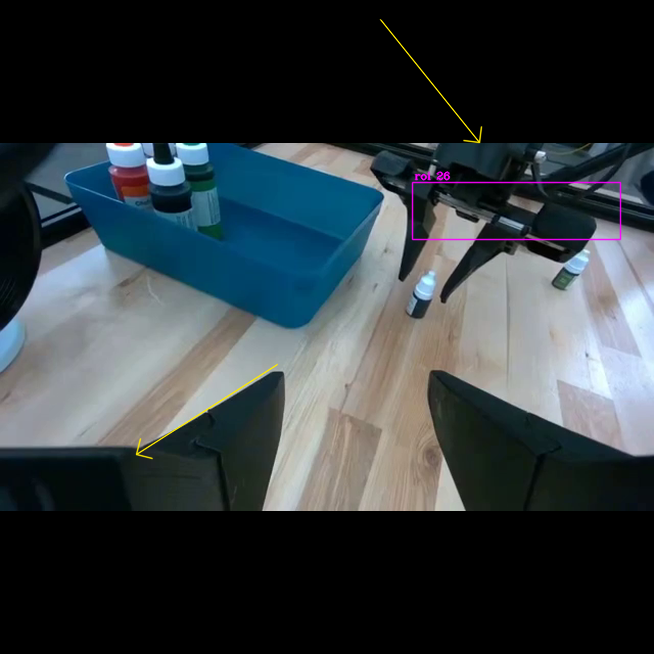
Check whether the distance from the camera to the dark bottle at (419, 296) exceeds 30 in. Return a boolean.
False
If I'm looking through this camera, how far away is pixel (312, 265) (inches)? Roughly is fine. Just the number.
14
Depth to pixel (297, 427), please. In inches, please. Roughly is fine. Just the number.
9
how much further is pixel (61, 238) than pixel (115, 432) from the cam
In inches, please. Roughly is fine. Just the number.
5
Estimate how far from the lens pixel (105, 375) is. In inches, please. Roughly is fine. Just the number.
9
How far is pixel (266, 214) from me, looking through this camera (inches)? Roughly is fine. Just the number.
17
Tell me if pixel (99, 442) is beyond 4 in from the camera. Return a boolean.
True
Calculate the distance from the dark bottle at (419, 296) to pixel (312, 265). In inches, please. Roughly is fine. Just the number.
5
